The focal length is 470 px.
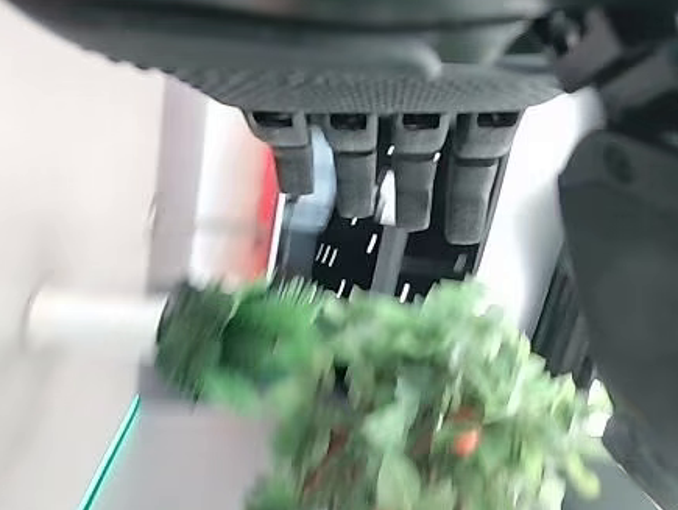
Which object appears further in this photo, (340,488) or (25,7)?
(340,488)

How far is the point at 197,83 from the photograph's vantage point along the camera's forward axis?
0.245 feet

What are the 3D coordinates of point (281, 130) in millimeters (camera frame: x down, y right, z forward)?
(-32, -15, 125)

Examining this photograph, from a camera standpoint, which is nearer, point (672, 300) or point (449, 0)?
point (449, 0)

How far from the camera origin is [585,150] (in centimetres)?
7.5

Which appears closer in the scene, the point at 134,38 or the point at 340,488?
the point at 134,38

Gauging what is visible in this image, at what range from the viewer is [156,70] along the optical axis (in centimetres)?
6.9

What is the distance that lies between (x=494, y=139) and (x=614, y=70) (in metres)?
0.059

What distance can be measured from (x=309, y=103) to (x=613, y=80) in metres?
0.052

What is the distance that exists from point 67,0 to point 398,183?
0.345 ft

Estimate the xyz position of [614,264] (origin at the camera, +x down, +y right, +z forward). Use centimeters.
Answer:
(0.2, 4.9, 8.1)

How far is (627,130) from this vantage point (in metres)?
0.068

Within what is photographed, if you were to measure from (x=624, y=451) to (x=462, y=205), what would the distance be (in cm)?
8.8

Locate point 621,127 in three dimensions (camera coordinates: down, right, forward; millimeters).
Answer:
(-19, 42, 68)

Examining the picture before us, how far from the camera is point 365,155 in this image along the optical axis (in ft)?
0.477

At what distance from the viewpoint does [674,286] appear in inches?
2.83

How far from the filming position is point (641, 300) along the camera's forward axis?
78mm

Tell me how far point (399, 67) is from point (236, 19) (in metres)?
0.021

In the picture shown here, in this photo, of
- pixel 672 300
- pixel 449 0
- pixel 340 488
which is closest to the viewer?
pixel 449 0

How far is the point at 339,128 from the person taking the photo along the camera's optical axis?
13.0cm

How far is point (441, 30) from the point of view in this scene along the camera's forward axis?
5.5 cm

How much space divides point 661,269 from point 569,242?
0.060 ft

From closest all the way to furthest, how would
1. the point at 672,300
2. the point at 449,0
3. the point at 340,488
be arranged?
the point at 449,0, the point at 672,300, the point at 340,488
